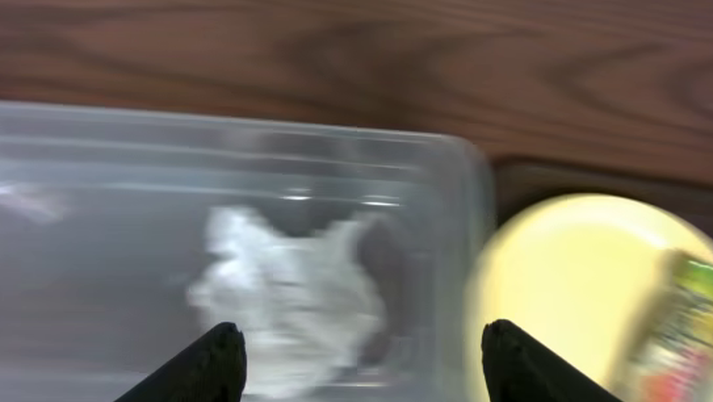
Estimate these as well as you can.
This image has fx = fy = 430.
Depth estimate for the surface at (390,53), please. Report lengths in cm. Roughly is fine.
32 centimeters
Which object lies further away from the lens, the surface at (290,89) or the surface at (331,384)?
the surface at (290,89)
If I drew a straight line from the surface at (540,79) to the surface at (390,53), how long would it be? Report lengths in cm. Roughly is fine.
11 centimeters
